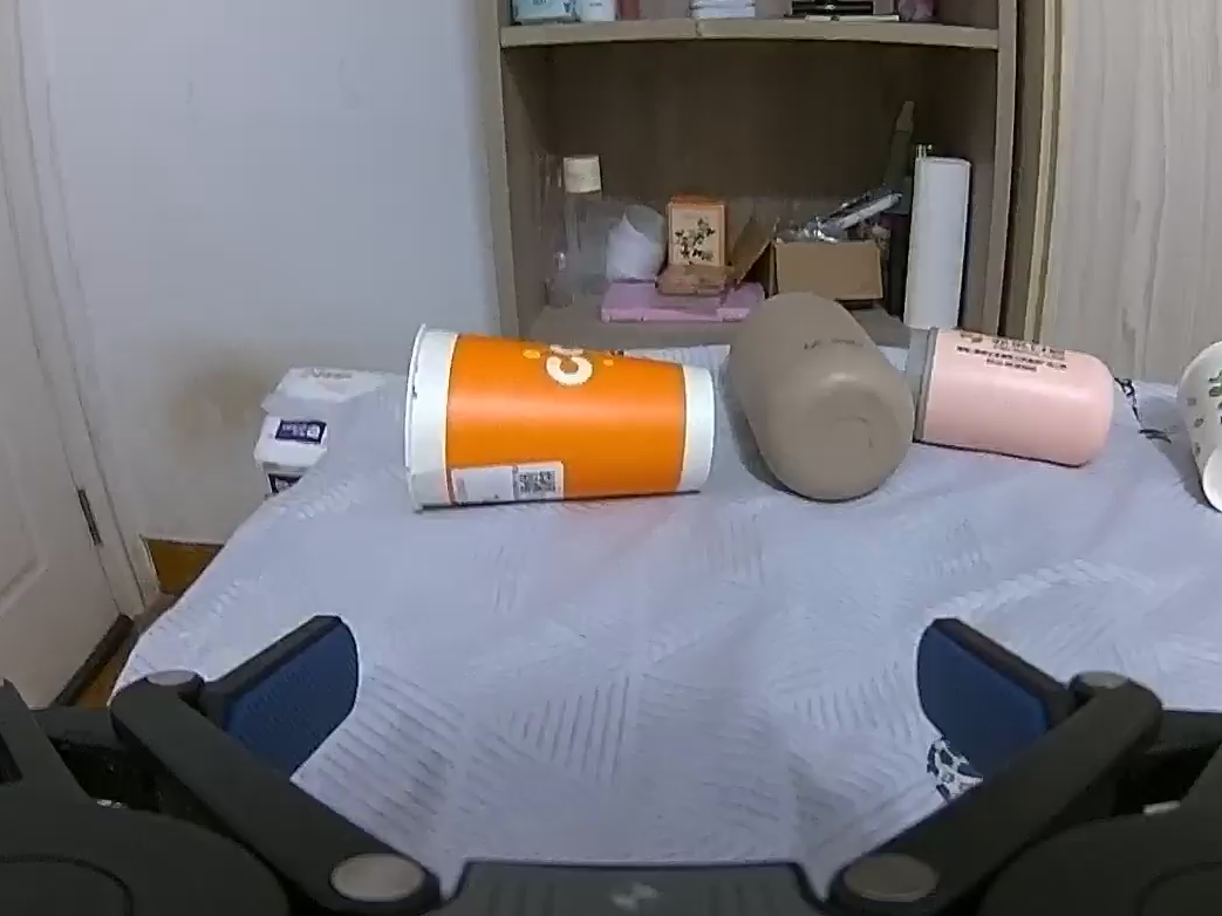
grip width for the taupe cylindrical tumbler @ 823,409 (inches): 3
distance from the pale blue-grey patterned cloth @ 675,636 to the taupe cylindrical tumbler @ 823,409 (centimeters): 13
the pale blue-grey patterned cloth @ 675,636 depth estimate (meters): 0.32
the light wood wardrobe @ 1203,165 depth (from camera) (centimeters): 67
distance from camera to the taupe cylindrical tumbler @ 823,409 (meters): 0.39
